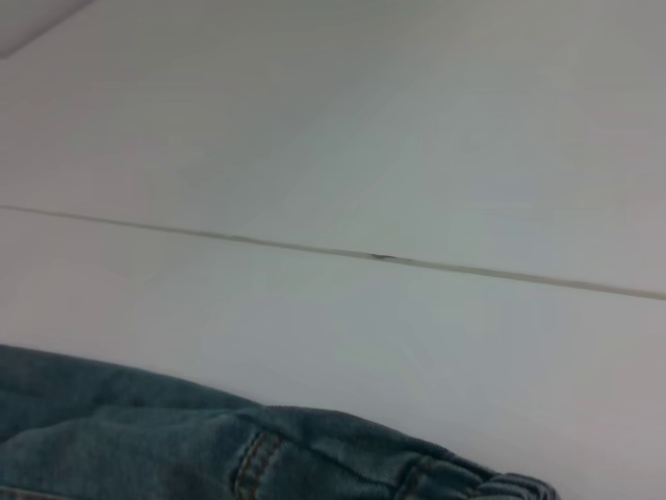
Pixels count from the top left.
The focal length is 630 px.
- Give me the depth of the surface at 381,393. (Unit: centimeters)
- 32.1 centimeters.
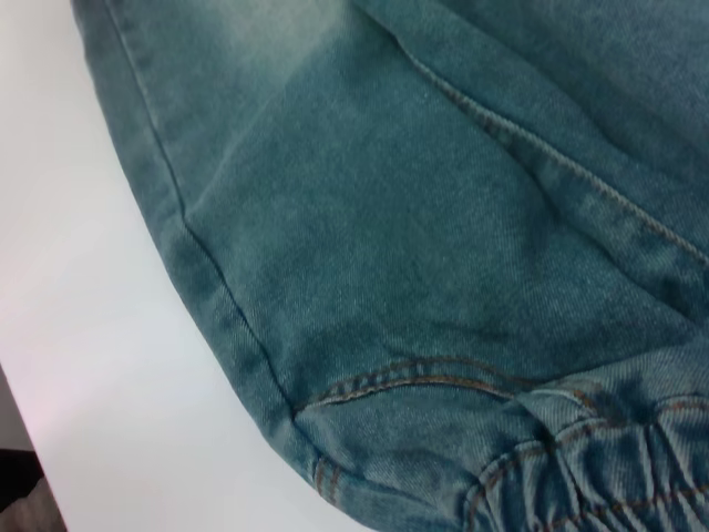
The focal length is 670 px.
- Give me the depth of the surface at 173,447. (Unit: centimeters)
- 27.6 centimeters.
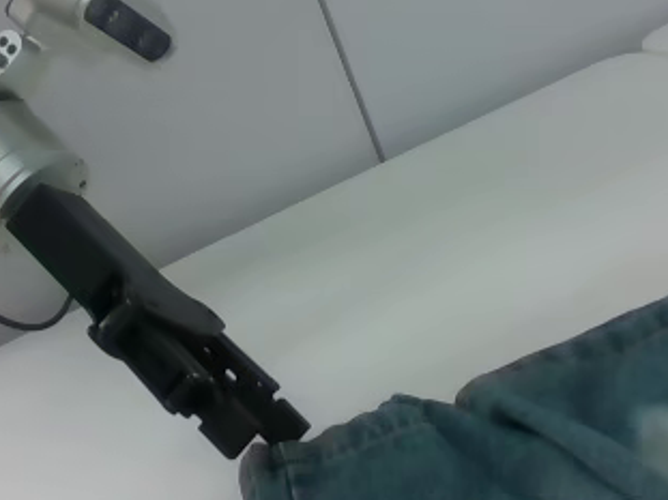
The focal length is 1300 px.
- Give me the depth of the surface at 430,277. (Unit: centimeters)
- 72.2 centimeters.
